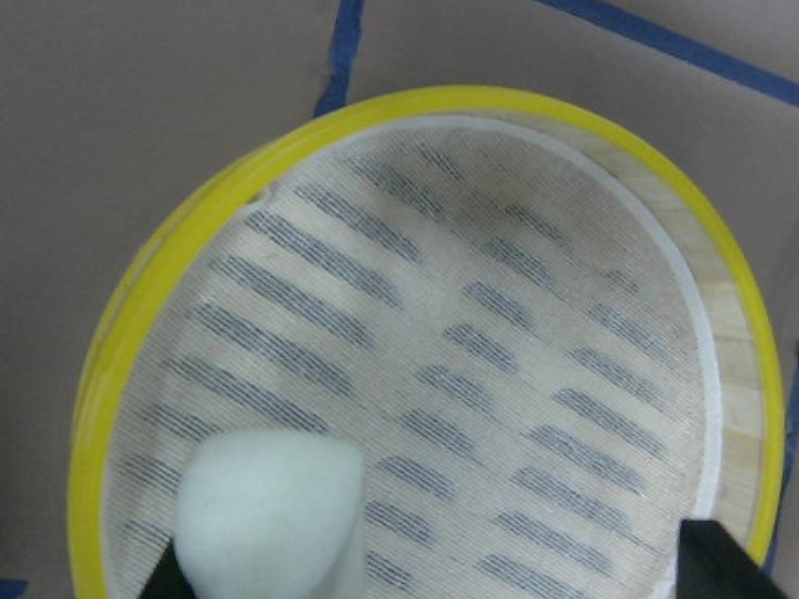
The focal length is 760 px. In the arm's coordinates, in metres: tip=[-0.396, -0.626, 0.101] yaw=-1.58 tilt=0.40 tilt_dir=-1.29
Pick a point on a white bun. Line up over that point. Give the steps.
White bun: pixel (271, 531)
Spot straight below the gripper: (306, 444)
Gap right in the image ≈ -0.037 m
Gap up in the image ≈ 0.011 m (measured parallel to the ground, though from here the point appears below the landing spot)
Image right, in the arm's axes = (cos(yaw), sin(yaw)) = (cos(-1.58), sin(-1.58)) = (-0.009, -1.000)
Image up, in the arm's axes = (-sin(yaw), cos(yaw)) = (1.000, -0.009)
Move = gap right · image right + gap up · image up = -0.037 · (-0.009, -1.000) + 0.011 · (1.000, -0.009) = (0.011, 0.037) m
Target = tip + move = (-0.396, -0.626) + (0.011, 0.037) = (-0.385, -0.589) m
Distance to move = √(0.011² + 0.037²) = 0.039 m
Lined up before moving (within 0.02 m)? 0.039 ≥ 0.02, so no
